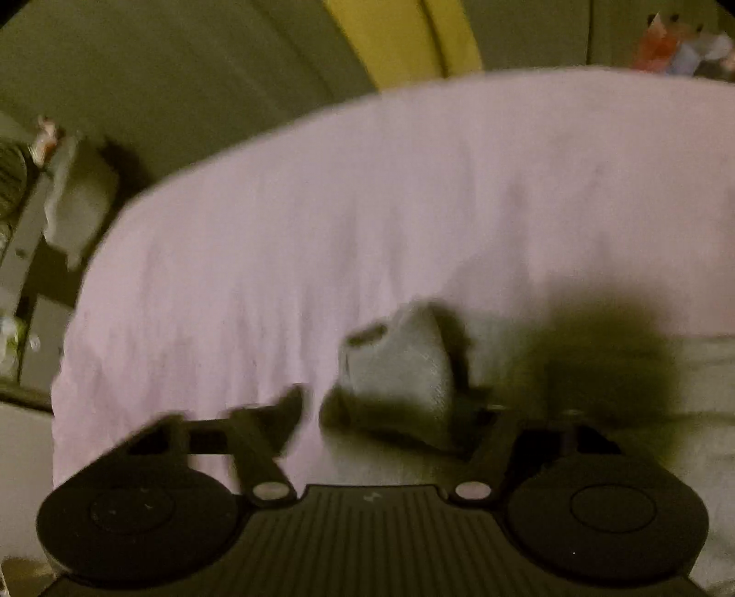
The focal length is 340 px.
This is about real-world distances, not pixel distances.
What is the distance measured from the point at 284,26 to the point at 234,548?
1.034 m

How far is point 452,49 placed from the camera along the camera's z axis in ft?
2.289

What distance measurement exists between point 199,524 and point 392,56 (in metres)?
1.012

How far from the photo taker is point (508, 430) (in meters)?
0.079

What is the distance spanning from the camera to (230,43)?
67.6 cm

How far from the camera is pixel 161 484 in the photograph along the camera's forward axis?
50mm

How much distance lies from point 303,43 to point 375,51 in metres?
0.202

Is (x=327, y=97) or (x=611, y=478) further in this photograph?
(x=327, y=97)

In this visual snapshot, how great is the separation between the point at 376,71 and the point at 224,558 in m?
1.045

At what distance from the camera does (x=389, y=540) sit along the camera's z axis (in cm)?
4.6

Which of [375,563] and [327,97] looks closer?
[375,563]

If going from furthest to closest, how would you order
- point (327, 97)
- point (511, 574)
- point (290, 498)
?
1. point (327, 97)
2. point (290, 498)
3. point (511, 574)

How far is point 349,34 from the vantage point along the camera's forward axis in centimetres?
67.4

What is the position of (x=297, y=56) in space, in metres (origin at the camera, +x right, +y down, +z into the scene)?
(-0.225, -0.729, 0.747)

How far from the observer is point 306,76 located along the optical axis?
81.6 centimetres

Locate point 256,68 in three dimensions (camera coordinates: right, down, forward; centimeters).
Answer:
(-35.9, -73.0, 77.6)

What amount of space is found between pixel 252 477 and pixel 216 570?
2.6cm

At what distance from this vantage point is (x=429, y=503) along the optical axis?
0.179 feet

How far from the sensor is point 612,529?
0.129 feet

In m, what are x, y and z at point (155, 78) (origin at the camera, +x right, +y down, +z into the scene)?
(-0.730, -0.775, 0.743)

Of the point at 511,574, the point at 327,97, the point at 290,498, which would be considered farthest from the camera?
the point at 327,97

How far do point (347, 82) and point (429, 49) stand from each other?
268mm
